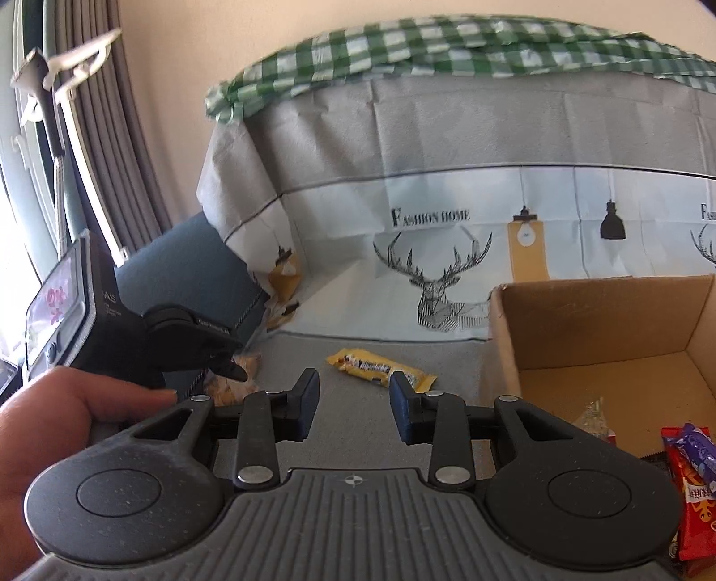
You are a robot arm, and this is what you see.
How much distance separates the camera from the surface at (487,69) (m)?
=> ~0.380m
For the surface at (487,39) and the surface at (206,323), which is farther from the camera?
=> the surface at (487,39)
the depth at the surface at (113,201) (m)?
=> ~0.667m
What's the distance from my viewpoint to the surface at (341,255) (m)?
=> ~0.538m
